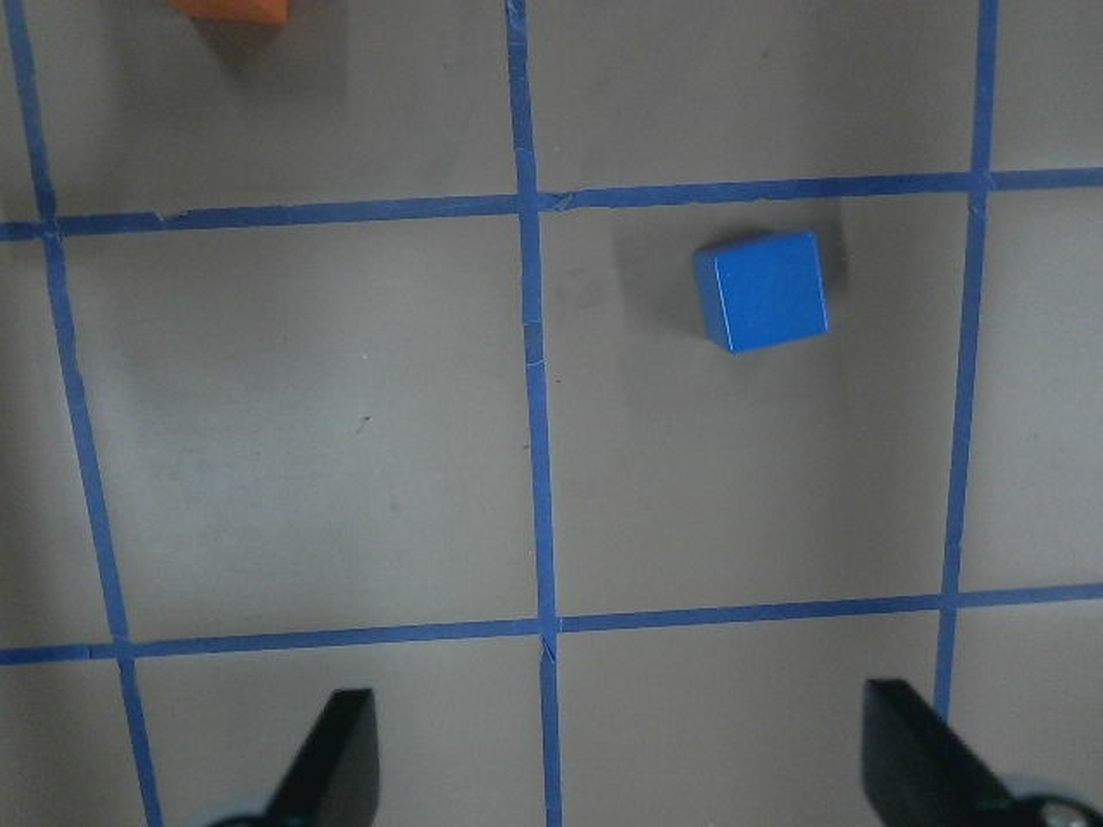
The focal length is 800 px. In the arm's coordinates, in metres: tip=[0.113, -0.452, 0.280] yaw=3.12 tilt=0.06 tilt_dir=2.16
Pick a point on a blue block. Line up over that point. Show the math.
Blue block: pixel (762, 292)
Going straight down, the gripper lands at: (561, 437)
Error right in the image ≈ 0.095 m
Error up in the image ≈ 0.077 m
Image right, in the arm's axes = (cos(yaw), sin(yaw)) = (cos(3.12), sin(3.12)) = (-1.000, 0.022)
Image up, in the arm's axes = (-sin(yaw), cos(yaw)) = (-0.022, -1.000)
Move = error right × image right + error up × image up = 0.095 × (-1.000, 0.022) + 0.077 × (-0.022, -1.000) = (-0.097, -0.075) m
New position = tip + move = (0.113, -0.452) + (-0.097, -0.075) = (0.016, -0.527) m
Distance to move = √((-0.097)² + (-0.075)²) = 0.123 m
Lined up before the move (within 0.02 m)? 0.123 ≥ 0.02, so no
